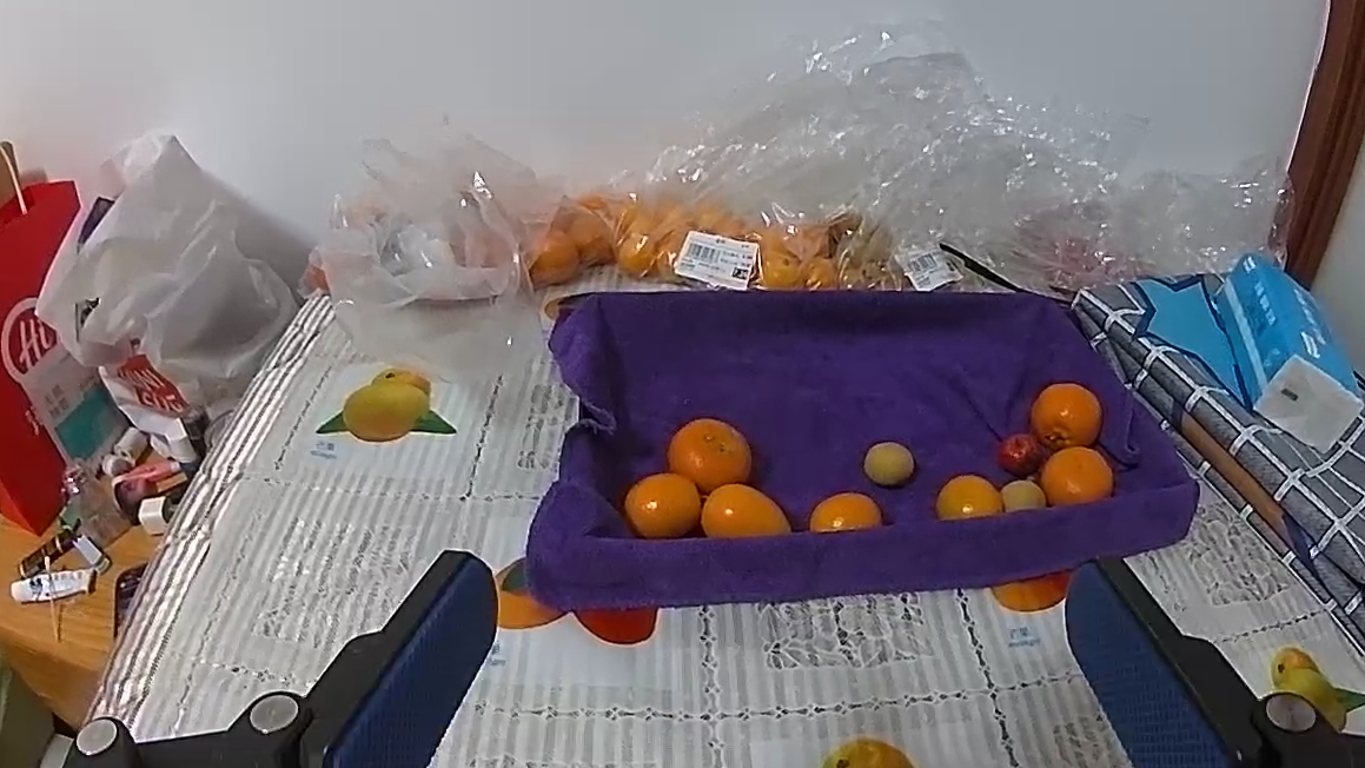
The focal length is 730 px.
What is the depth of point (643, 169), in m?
0.571
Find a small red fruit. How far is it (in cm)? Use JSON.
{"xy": [1019, 451], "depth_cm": 39.2}
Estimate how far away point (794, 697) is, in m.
0.282
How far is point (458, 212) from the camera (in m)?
0.382
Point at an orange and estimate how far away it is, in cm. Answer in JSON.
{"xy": [706, 451], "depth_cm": 35.2}
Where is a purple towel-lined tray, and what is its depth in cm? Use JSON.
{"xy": [816, 376], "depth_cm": 46.0}
